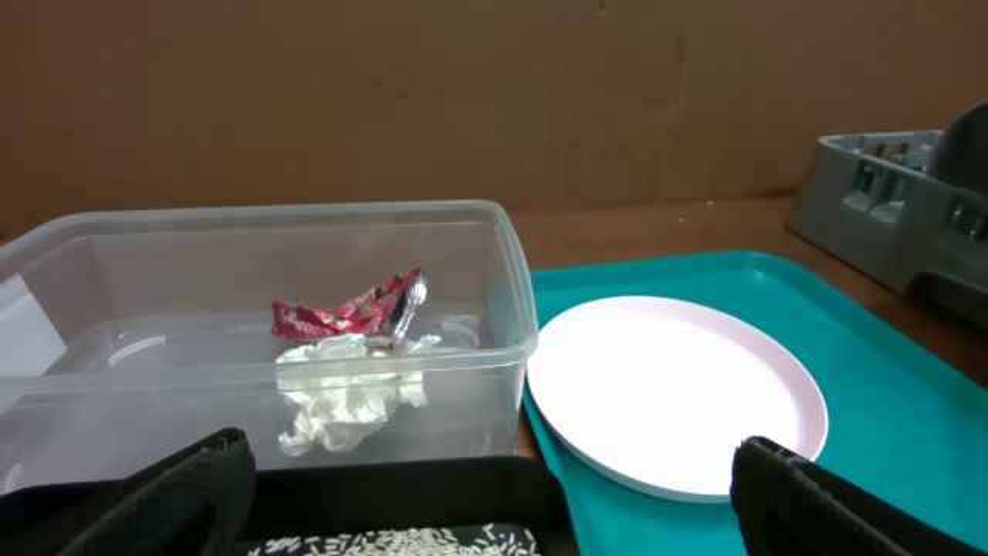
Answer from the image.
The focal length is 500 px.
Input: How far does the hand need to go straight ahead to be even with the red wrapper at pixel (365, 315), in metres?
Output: Something like 0.219 metres.
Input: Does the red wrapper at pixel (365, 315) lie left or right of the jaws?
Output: Hmm, left.
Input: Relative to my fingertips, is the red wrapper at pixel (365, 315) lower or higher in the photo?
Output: In the photo, the red wrapper at pixel (365, 315) appears higher than the fingertips.
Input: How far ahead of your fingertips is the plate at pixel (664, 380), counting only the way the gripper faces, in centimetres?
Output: The plate at pixel (664, 380): 21.0 centimetres.
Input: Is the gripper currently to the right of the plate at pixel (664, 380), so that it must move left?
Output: no
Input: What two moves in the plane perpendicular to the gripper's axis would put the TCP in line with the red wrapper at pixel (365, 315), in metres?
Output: It's 0.087 metres to the left and 0.096 metres down in the gripper's frame.
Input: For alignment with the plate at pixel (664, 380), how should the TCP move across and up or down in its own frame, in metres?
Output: Aligning the claw with the plate at pixel (664, 380) in the end effector's frame takes 0.117 metres to the right and 0.143 metres down.
